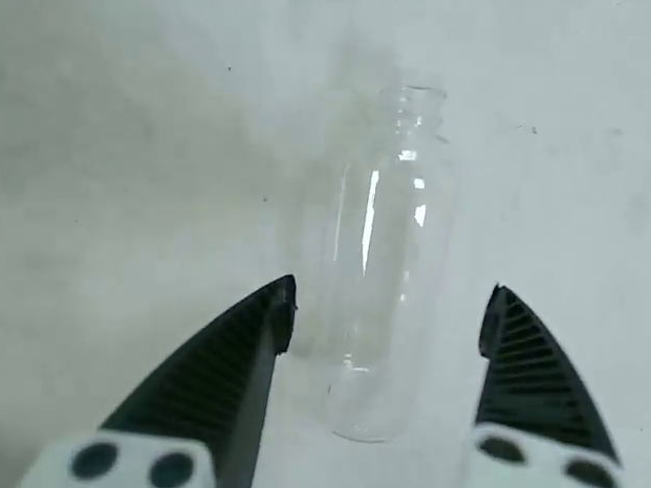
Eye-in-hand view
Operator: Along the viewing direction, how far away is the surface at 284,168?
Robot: 16.4 centimetres.
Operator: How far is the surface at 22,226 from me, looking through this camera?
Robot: 16.7 centimetres.
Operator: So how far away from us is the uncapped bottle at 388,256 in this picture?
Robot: 17.4 centimetres.
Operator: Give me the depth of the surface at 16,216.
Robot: 16.6 centimetres.
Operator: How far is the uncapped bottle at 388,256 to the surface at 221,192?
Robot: 6.4 centimetres.
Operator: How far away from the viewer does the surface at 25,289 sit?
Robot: 17.4 centimetres.
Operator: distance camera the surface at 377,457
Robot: 20.0 centimetres.
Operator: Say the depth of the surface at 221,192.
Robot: 16.6 centimetres.
